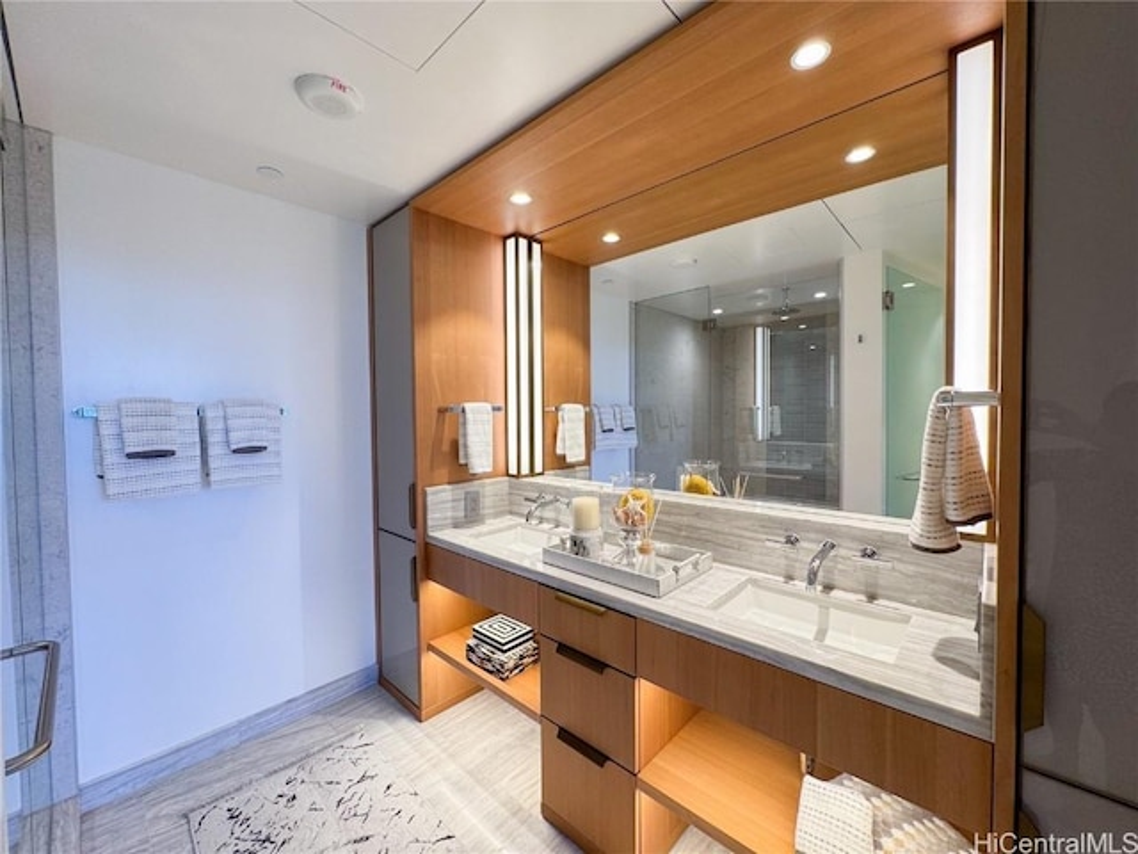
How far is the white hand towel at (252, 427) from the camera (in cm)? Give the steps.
Edge pixels: (223, 416), (281, 416)
True size ≈ 24.4 cm
Apparent size = 281 - 223 = 58 px
Focal length ≈ 450 px
Distance = focal length × true size / apparent size = 450 × 24.4 / 58 = 189.3 cm
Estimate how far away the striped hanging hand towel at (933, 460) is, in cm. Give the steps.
Edge pixels: (940, 387), (940, 554)
True size ≈ 32.8 cm
Apparent size = 554 - 387 = 167 px
Distance = focal length × true size / apparent size = 450 × 32.8 / 167 = 88.4 cm
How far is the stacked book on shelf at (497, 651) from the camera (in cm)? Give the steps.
Edge pixels: (465, 649), (538, 649)
True size ≈ 32.1 cm
Apparent size = 538 - 465 = 73 px
Distance = focal length × true size / apparent size = 450 × 32.1 / 73 = 197.9 cm
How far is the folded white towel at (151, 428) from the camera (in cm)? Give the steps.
Edge pixels: (147, 398), (147, 459)
True size ≈ 22.3 cm
Apparent size = 459 - 398 = 61 px
Distance = focal length × true size / apparent size = 450 × 22.3 / 61 = 164.5 cm
